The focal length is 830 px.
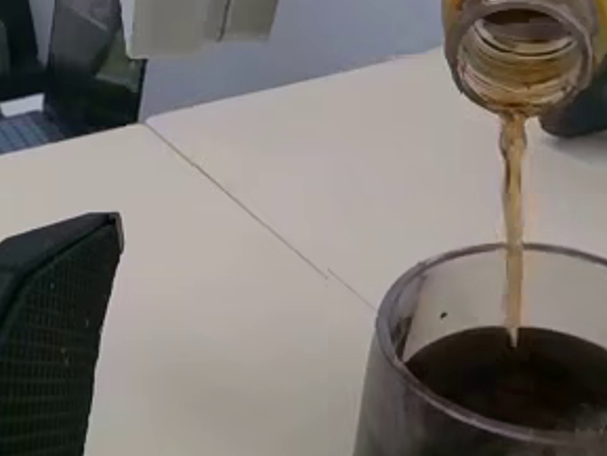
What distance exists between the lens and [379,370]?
0.155 m

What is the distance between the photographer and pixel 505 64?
0.139 metres

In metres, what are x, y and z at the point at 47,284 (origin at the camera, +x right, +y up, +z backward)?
(-0.024, -0.005, -0.077)

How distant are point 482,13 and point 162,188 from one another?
47.1 cm

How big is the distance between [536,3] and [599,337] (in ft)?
0.245

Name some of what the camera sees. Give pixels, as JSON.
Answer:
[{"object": "drink", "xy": [511, 221]}]

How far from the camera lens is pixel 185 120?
69.9cm

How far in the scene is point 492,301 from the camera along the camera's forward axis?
0.588 feet

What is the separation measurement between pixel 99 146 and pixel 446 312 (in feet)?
1.719

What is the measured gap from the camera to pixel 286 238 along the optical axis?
1.705 feet

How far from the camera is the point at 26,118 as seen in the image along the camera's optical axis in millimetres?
1013

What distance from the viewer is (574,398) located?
16.4cm

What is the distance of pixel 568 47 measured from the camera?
135mm

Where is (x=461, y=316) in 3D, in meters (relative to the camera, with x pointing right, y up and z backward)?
(0.033, -0.018, -0.177)
